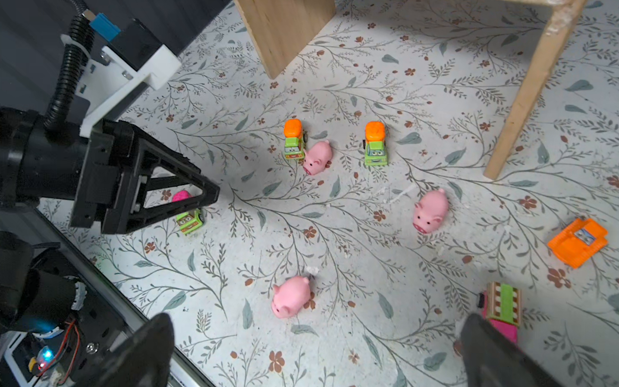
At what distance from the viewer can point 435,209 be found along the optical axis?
1.038 feet

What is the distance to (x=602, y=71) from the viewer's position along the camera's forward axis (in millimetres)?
358

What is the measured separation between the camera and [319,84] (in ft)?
1.594

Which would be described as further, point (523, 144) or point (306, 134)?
point (306, 134)

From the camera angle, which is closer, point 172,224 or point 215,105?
point 172,224

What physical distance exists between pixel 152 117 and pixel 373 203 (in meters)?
0.456

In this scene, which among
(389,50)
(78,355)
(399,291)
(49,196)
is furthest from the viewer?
(389,50)

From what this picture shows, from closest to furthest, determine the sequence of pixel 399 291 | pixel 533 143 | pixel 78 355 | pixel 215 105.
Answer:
pixel 399 291, pixel 533 143, pixel 78 355, pixel 215 105

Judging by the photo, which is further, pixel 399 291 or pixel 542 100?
pixel 542 100

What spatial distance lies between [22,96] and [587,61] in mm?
909

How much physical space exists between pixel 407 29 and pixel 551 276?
1.337ft

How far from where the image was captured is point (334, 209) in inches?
14.88

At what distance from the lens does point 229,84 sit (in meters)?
0.548

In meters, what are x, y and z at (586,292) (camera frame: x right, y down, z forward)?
(0.258, 0.085, 0.272)

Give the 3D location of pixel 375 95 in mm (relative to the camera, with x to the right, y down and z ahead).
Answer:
(103, -146, 443)

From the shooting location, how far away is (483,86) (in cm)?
39.6

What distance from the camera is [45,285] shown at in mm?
371

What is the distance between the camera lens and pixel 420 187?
359 millimetres

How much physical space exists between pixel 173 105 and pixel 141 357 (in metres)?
0.566

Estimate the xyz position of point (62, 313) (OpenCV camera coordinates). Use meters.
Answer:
(-0.307, 0.137, 0.387)

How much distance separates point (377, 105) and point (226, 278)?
1.018 ft

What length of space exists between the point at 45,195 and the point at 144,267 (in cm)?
22.0

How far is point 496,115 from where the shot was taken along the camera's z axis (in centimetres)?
37.3
